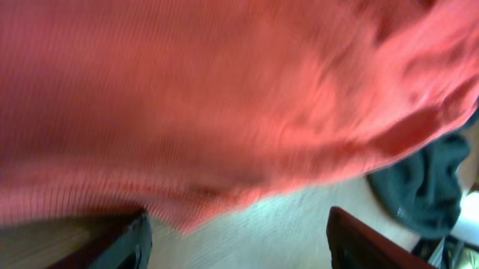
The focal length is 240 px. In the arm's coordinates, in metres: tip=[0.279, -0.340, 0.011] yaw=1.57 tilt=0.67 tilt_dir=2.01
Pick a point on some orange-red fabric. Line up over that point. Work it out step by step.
Orange-red fabric: at (190, 105)
Going straight down, the gripper lands at: (216, 204)
Offset right in the picture: about -0.015 m
Offset up in the picture: about 0.044 m
Picture right, in the arm's axes = (cos(yaw), sin(yaw)) = (cos(1.57), sin(1.57)) = (0.001, 1.000)
Picture up, in the arm's axes = (-sin(yaw), cos(yaw)) = (-1.000, 0.001)
Move = offset right * picture right + offset up * picture up = -0.015 * (0.001, 1.000) + 0.044 * (-1.000, 0.001) = (-0.044, -0.015) m
New position = tip + move = (0.279, -0.340) + (-0.044, -0.015) = (0.235, -0.355) m
Length of the move = sqrt((-0.044)^2 + (-0.015)^2) = 0.046 m
Already lined up (within 0.02 m)? 0.046 >= 0.02, so no
